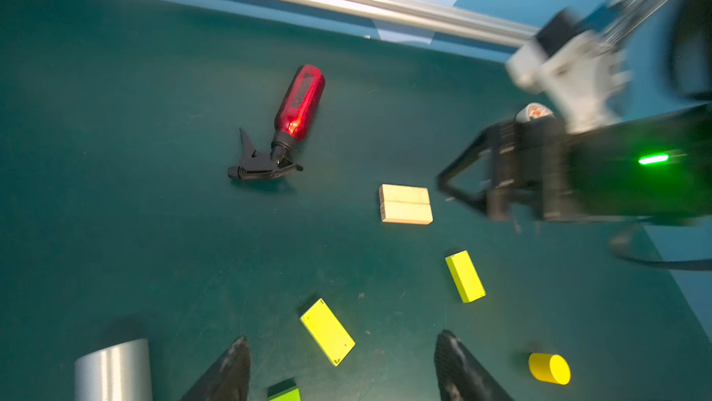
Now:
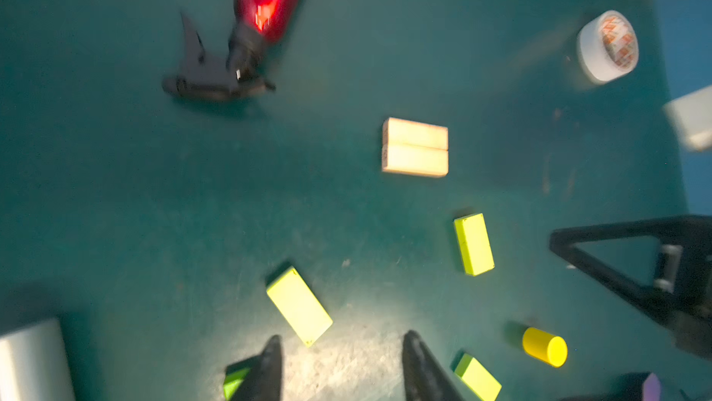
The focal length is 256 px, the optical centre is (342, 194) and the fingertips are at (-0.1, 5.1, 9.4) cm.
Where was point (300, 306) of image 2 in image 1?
[328, 330]
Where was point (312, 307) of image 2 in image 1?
[337, 331]
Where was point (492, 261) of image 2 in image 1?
[483, 289]
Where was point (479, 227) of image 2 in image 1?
[466, 261]
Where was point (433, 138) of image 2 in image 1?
[417, 196]
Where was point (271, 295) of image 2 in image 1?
[304, 321]
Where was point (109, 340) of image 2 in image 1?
[178, 362]
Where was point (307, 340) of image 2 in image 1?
[334, 359]
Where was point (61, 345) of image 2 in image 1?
[148, 360]
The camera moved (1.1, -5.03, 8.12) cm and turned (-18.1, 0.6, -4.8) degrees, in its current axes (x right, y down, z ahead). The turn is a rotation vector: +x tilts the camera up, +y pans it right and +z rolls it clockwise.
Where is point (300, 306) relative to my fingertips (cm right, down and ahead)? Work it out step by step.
Same point in image 1: (328, 330)
Lens distortion: small
Corrected for the turn = (328, 330) rotated by (18.1, -0.6, 4.8) degrees = (320, 237)
Shift in y = 237 - 306 = -69 px
Pixels from centre = 237 - 194 = 43 px
Depth = (focal length · move down - pixels from centre · move ahead) / shift = (256 · (-5.03) - 43 · 8.12) / (-69) = (-1287.68 - 349.16) / (-69) = -1636.84 / (-69) = 23.7 cm
Right of the camera ≈ -3.8 cm
Down from the camera ≈ 9.6 cm
Offset = (right, down, depth) - fingertips = (-3.8, 9.6, 23.7) - (-0.1, 5.1, 9.4) = (-3.7, 4.5, 14.3) cm
Between the fingers? no
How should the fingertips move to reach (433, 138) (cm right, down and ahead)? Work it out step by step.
Same point in image 1: (417, 196)
Lens distortion: small, but non-square pixels can throw off triangulation
Depth ≈ 28.4 cm
Right of the camera ≈ 10.1 cm
Down from the camera ≈ -5.8 cm
Offset = (right, down, depth) - fingertips = (10.1, -5.8, 28.4) - (-0.1, 5.1, 9.4) = (10.2, -10.9, 19.0) cm
Between the fingers? no
